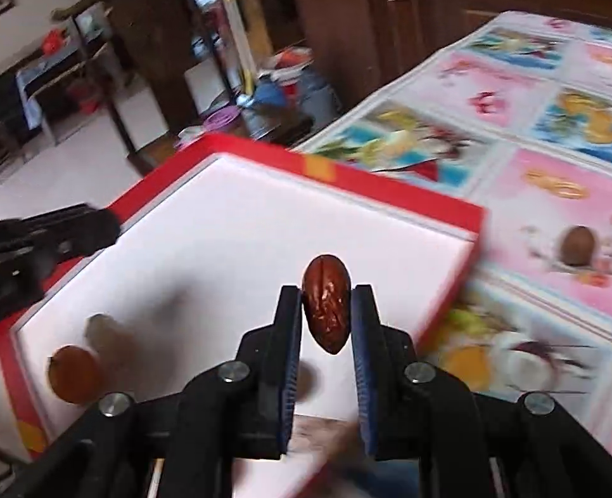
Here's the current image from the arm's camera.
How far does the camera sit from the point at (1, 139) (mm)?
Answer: About 2785 millimetres from the camera.
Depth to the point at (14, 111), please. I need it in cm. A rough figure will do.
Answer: Roughly 284 centimetres.
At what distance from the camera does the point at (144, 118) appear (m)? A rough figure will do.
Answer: 2.67 metres or so.
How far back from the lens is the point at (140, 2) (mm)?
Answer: 869 millimetres.
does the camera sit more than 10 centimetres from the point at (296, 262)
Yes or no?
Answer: Yes.
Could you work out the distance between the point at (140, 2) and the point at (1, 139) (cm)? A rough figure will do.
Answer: It comes to 313 centimetres.
